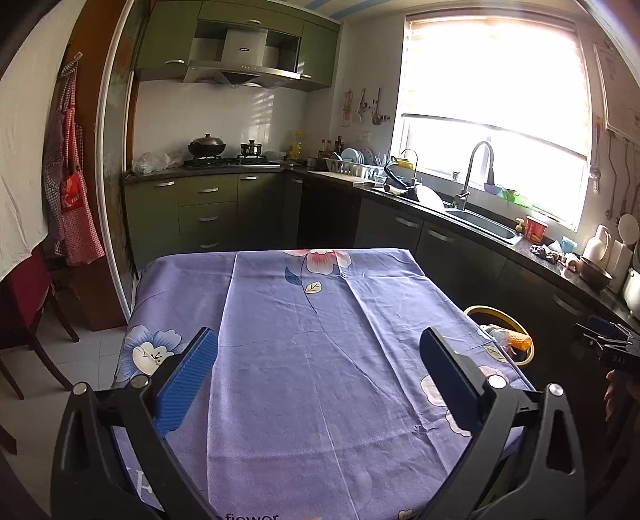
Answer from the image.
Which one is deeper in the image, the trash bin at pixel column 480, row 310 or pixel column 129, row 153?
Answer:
pixel column 129, row 153
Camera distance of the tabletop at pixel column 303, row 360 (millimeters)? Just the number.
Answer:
321
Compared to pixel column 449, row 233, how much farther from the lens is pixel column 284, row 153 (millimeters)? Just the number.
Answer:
1260
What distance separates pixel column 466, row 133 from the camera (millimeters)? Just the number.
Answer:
1236
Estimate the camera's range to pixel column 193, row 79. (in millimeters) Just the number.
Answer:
1438
